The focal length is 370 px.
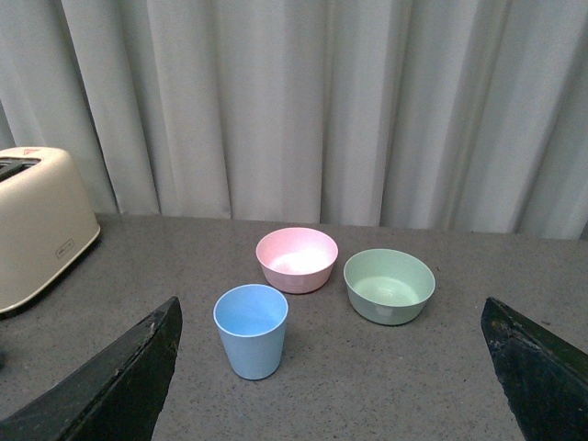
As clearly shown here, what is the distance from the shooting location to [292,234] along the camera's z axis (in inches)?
23.30

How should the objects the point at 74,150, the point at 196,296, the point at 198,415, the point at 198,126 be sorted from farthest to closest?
1. the point at 74,150
2. the point at 198,126
3. the point at 196,296
4. the point at 198,415

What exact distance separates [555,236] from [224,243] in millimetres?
608

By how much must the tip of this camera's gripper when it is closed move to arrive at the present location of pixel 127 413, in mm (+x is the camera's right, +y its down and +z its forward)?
(-42, 16, -27)

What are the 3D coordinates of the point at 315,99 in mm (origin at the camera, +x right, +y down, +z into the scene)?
(34, -200, 584)

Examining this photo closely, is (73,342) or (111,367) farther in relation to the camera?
(73,342)

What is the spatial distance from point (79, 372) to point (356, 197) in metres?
0.627

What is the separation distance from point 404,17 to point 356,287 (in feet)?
1.301

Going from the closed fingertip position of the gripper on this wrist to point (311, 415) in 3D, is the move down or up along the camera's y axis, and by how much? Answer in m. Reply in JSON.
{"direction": "down", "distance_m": 0.170}

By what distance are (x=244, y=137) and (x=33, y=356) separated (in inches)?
17.01

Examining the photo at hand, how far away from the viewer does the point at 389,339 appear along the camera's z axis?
45.0 cm

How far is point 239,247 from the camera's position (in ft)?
2.046

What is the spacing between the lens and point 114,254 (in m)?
0.608

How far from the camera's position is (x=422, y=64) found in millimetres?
570

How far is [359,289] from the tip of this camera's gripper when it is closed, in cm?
43.6

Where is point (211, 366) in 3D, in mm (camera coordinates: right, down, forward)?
(-95, 162, 418)

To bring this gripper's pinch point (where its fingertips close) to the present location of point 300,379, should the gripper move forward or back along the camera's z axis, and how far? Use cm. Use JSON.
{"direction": "forward", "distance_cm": 30.2}

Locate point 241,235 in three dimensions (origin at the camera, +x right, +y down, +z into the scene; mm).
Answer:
(-95, 19, 655)

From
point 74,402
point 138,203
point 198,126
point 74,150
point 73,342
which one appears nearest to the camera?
point 74,402

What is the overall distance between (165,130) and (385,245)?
1.376 ft

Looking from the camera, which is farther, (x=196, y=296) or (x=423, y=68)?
(x=423, y=68)

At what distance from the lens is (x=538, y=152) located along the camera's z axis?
23.69 inches

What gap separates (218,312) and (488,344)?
320mm

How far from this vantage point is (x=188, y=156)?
637mm

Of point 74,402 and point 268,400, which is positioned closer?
point 74,402

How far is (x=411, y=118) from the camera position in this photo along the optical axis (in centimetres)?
61.7

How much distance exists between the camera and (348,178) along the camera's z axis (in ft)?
2.170
